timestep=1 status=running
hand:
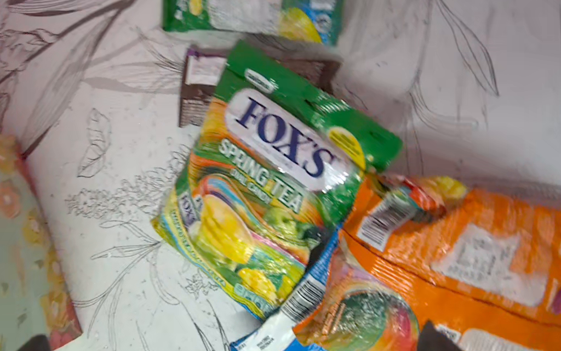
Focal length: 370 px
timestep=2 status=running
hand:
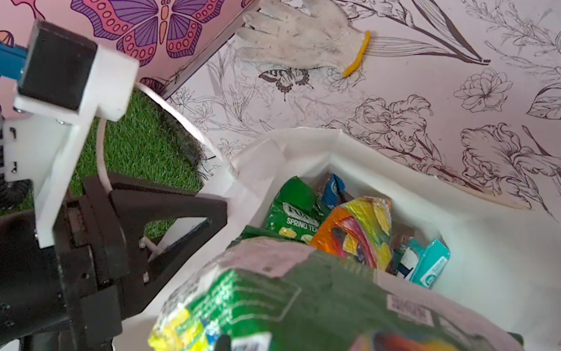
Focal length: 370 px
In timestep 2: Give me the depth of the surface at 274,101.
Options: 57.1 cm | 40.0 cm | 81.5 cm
57.1 cm
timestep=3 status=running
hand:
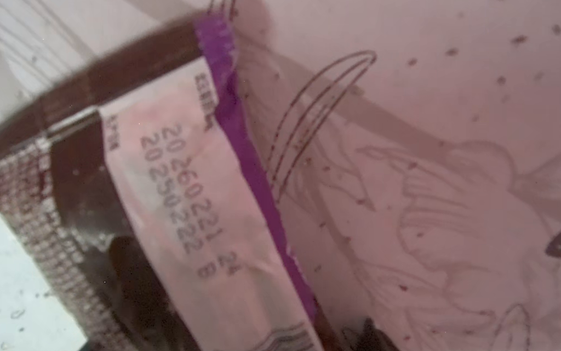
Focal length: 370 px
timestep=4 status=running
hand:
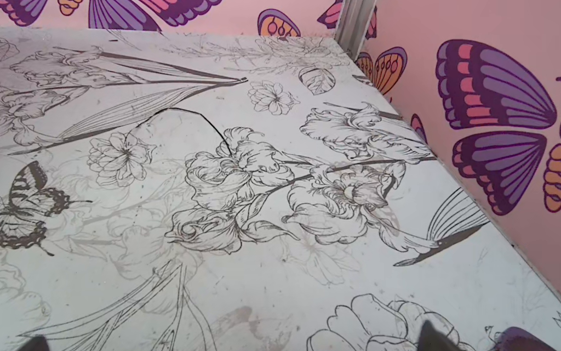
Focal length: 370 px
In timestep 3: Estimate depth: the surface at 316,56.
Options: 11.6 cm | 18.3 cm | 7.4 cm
7.4 cm
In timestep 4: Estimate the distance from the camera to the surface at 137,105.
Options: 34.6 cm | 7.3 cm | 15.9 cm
34.6 cm
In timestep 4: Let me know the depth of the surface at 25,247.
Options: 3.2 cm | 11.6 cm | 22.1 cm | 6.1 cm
22.1 cm
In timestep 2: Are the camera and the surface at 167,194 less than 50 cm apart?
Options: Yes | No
Yes
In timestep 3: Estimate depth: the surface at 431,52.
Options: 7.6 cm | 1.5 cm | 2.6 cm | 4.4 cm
7.6 cm
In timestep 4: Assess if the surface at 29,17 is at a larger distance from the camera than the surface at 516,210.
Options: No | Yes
Yes
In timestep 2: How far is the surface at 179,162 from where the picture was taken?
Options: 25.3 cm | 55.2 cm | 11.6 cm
55.2 cm
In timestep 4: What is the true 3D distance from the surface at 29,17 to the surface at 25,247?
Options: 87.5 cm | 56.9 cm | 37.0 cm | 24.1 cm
37.0 cm
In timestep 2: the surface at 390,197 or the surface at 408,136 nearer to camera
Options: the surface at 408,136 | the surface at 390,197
the surface at 390,197
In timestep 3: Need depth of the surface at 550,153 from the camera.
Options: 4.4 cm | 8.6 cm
8.6 cm
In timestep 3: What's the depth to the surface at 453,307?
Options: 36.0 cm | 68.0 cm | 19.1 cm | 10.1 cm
10.1 cm
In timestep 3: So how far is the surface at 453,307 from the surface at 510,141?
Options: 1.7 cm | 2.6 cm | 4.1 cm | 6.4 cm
4.1 cm
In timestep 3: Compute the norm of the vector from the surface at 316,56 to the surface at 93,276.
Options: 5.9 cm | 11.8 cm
5.9 cm
